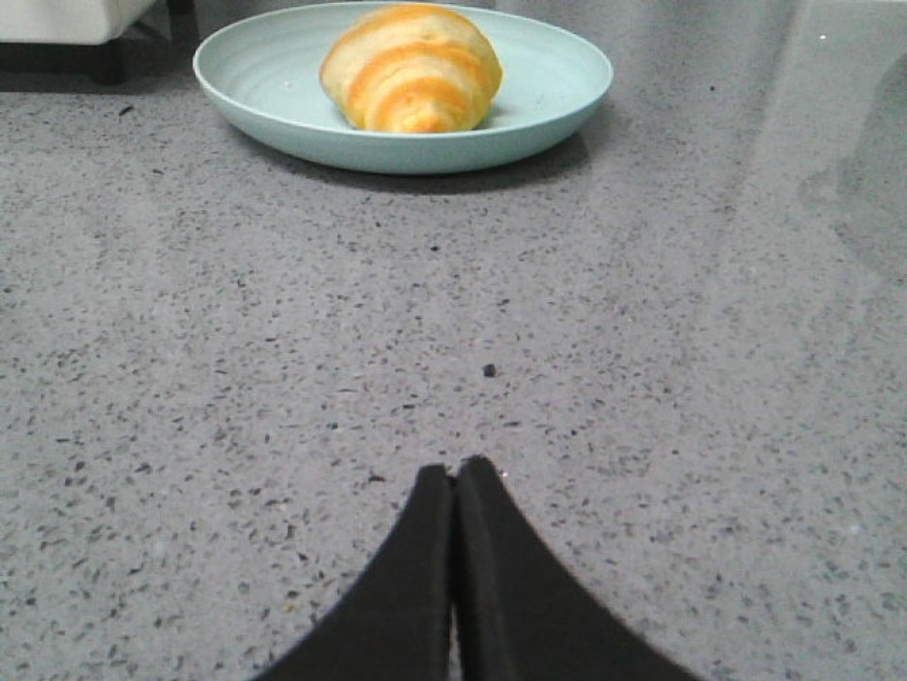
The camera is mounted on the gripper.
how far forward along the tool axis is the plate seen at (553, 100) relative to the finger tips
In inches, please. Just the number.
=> 11.5
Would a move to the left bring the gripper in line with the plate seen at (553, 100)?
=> no
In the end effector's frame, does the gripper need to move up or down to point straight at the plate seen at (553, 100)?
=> up
